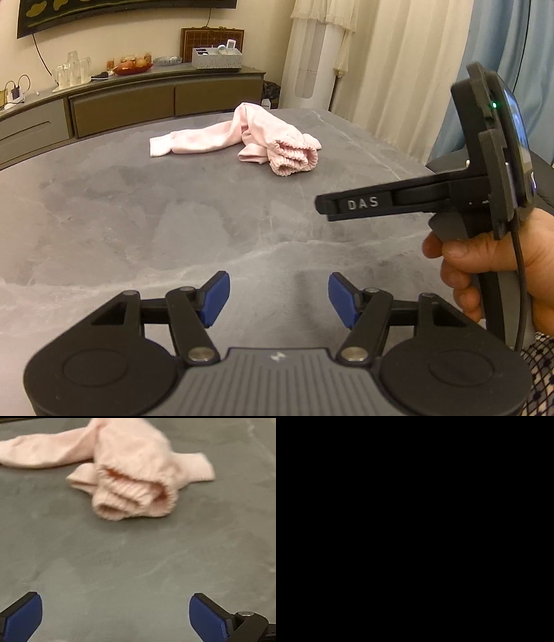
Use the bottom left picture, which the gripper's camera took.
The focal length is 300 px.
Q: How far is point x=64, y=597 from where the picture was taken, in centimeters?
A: Around 23.4 cm
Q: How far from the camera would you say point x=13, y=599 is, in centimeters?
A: Around 22.6 cm
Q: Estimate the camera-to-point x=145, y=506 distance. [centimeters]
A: Around 30.3 cm
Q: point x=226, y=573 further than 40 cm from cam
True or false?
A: False
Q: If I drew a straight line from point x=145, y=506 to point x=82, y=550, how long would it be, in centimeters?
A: Around 7.9 cm
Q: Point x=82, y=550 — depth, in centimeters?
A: Around 27.3 cm
